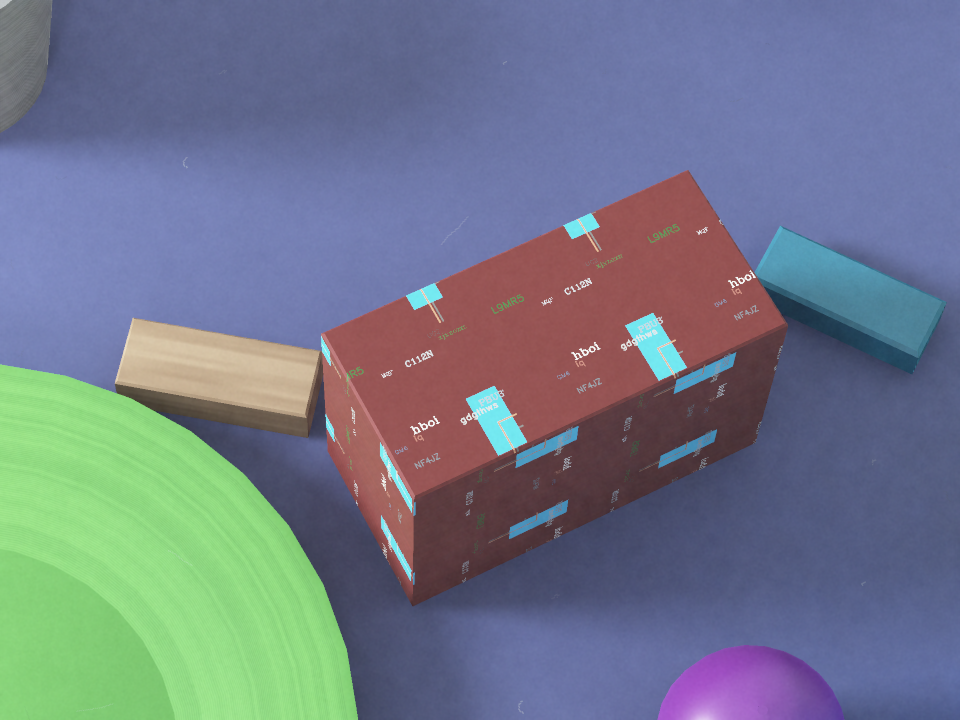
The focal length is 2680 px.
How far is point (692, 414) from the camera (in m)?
0.81
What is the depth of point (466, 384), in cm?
77.6
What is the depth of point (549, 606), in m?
0.83
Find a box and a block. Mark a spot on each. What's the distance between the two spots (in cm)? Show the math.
Box: pixel (549, 384), depth ≈ 77.6 cm
Block: pixel (849, 299), depth ≈ 87.0 cm
Offset in the image plane ≈ 10.3 cm
Depth offset = 87.0 - 77.6 = 9.4 cm
Distance = √(offset in the image plane² + depth offset²) = √(10.3² + 9.4²) = 13.9 cm
